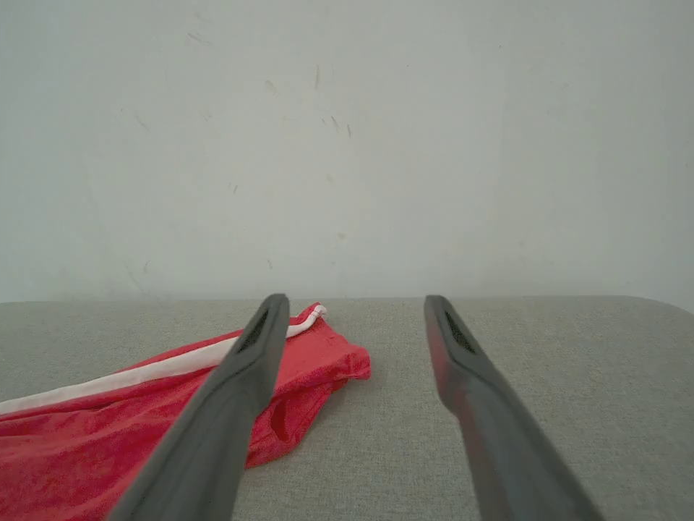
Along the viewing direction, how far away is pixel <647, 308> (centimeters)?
38.7 centimeters

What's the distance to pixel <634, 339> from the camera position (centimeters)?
33.3 centimeters

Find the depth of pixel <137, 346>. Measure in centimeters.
37.9 centimeters

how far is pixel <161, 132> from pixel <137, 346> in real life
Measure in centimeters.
31.0 centimeters

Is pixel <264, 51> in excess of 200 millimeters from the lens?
yes

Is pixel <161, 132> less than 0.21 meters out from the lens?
no

